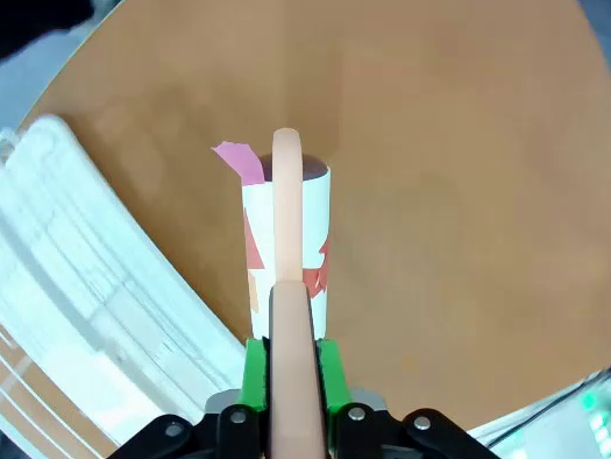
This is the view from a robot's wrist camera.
The spot at pixel <390, 316>: less than 20 cm from camera?
Answer: no
For this image, is the spot at pixel <452, 337> less than 53 cm away from the camera?
Answer: yes
how far the spot at pixel <197, 72> from the spot at pixel <69, 65>
(Unit: centimetres) No need to be exact.
Answer: roughly 15 cm
So how far away from us is the spot at pixel <211, 233> in this picture? (Unit: centimetres) No need to be exact.
Answer: Looks like 41 cm.
How far is the spot at pixel <69, 65> from where the picture was taken? (Unit: centimetres) No need to be exact.
Answer: Depth: 36 cm.
In the actual world, the spot at pixel <390, 316> is how far from the spot at pixel <83, 64>? (Unit: centimetres) No need to be exact.
Answer: 40 cm
what's the real distance the spot at pixel <353, 148> to the spot at pixel <452, 337>
(Unit: centimetres) No need to be exact.
Answer: They're about 22 cm apart.
